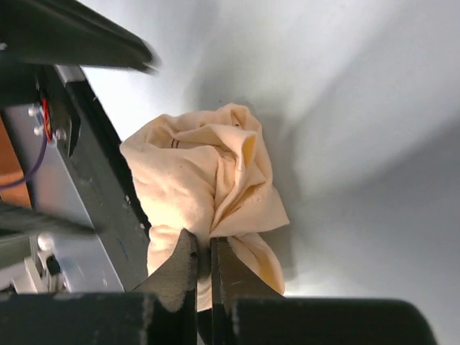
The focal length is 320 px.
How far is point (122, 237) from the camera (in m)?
0.322
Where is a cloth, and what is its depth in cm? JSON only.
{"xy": [199, 164], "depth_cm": 13.4}
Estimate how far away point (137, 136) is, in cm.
15.9
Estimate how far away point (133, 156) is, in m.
0.152
